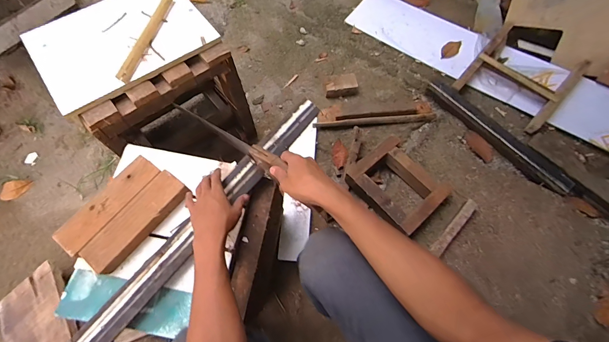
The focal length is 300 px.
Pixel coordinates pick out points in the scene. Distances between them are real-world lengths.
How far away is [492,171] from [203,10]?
130.9 centimetres

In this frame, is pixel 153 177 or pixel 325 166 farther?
pixel 325 166

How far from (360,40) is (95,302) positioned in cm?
119.4

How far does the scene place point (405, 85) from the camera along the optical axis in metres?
1.14

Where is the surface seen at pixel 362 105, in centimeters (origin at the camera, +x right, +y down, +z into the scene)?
(20.7, -23.5, 107.9)

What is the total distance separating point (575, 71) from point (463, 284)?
1.07m

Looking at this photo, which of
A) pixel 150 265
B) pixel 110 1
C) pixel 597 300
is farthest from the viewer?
pixel 597 300

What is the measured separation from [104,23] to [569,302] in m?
1.38

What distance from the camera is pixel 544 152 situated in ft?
3.18

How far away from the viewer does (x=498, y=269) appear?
84.6 centimetres

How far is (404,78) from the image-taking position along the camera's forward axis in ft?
3.79

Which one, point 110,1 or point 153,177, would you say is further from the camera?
point 110,1

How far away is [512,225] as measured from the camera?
35.33 inches

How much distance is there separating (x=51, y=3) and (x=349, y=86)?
1.25 m

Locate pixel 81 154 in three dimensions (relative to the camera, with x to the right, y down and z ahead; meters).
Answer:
(-0.783, -0.057, 1.063)

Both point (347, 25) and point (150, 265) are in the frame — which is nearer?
point (150, 265)

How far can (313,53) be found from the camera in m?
1.20

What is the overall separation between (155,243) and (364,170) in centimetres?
63.2

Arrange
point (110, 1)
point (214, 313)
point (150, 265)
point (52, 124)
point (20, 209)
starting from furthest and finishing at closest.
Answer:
point (52, 124), point (20, 209), point (110, 1), point (150, 265), point (214, 313)

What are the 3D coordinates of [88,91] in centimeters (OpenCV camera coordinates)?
(-44.4, -16.5, 62.3)

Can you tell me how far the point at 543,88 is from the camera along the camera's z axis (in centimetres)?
101.0

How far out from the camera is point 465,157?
3.299 ft

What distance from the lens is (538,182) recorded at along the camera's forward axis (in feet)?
3.16
